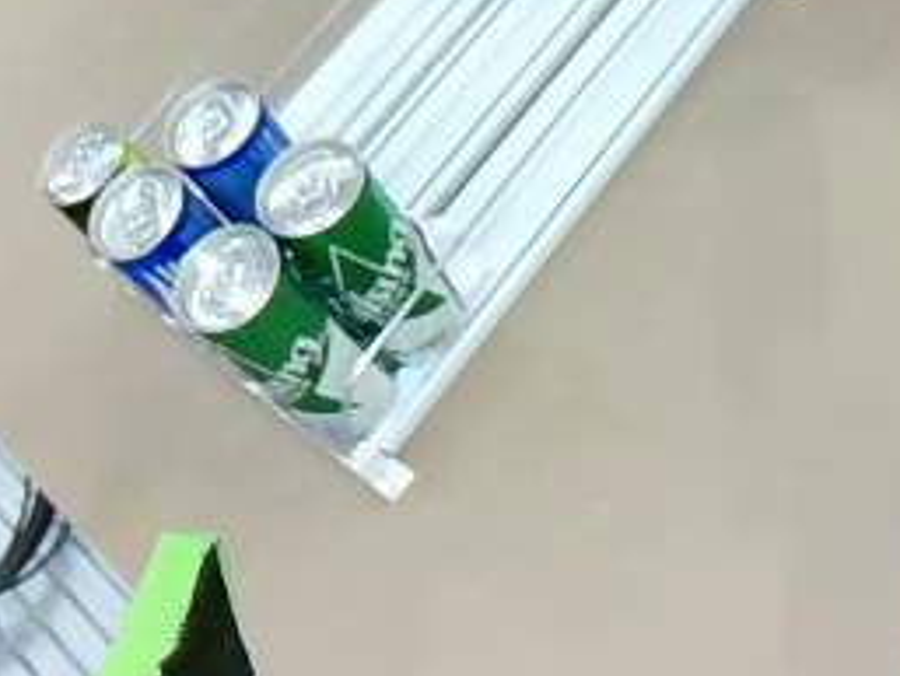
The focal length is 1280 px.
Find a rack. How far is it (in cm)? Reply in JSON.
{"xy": [513, 68], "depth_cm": 73.8}
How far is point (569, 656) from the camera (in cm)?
54.3
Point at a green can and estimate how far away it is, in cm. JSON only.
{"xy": [365, 260], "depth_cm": 55.5}
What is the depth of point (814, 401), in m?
0.582
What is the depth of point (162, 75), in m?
0.829
